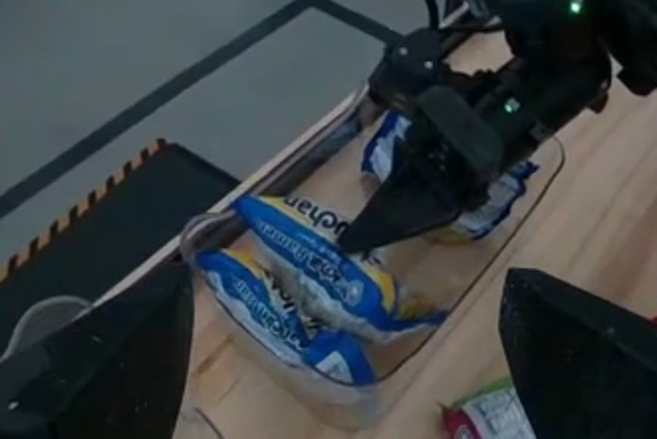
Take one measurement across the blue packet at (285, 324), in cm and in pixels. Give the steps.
Physical size ≈ 13.4 cm
Endpoints: (197, 256), (364, 385)
Size in pixels = sqrt((364 - 197)^2 + (385 - 256)^2) = 211 px
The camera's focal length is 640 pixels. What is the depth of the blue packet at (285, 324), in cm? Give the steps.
Distance from the camera = focal length * physical size / size in pixels = 640 * 13.4 / 211 = 40.6 cm
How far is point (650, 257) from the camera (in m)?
0.529
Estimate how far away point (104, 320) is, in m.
0.081
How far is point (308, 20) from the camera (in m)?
2.424
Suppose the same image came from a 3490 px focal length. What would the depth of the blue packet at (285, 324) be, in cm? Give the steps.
Distance from the camera = focal length * physical size / size in pixels = 3490 * 13.4 / 211 = 221.6 cm
